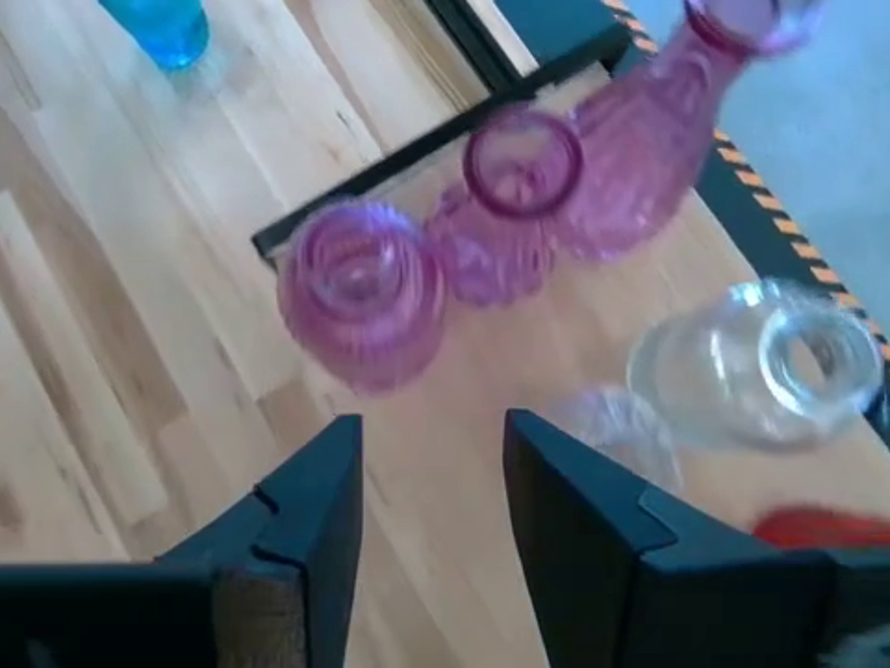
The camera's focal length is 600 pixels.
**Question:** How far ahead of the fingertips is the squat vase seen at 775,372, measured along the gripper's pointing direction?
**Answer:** The squat vase seen at 775,372: 7.8 cm.

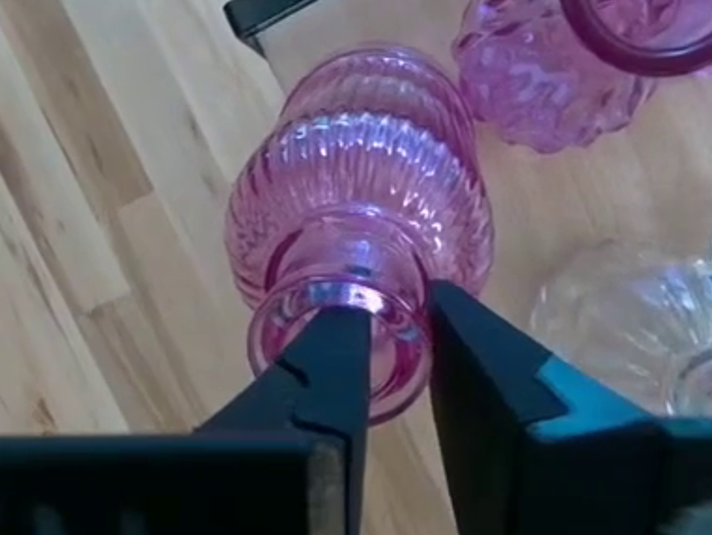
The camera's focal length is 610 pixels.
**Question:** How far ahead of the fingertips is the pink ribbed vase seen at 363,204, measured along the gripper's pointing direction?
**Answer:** The pink ribbed vase seen at 363,204: 1.2 cm.

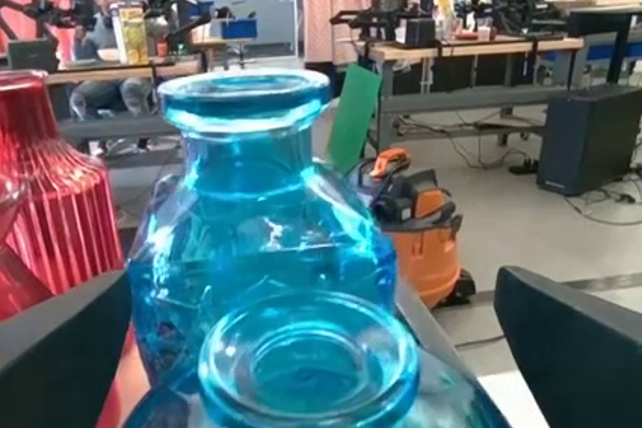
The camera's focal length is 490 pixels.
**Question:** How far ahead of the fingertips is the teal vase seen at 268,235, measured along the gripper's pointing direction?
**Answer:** The teal vase seen at 268,235: 0.8 cm.

